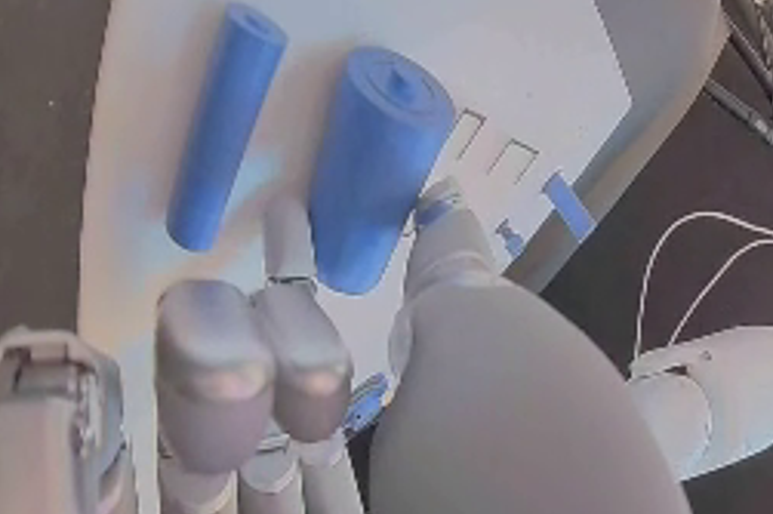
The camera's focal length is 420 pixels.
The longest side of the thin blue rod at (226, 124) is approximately 0.049 m.
